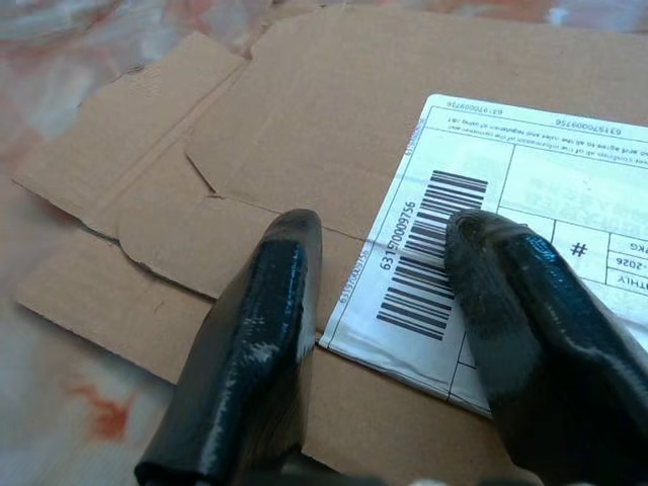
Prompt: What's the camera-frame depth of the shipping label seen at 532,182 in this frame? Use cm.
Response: Maybe 11.7 centimeters.

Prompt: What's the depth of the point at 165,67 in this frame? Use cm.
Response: Maybe 19.2 centimeters.

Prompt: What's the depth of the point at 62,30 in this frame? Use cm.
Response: Maybe 25.9 centimeters.

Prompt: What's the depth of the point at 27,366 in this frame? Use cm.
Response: Maybe 10.3 centimeters.

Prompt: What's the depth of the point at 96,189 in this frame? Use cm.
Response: Maybe 13.6 centimeters.

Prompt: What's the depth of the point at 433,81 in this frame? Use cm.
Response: Maybe 15.7 centimeters.

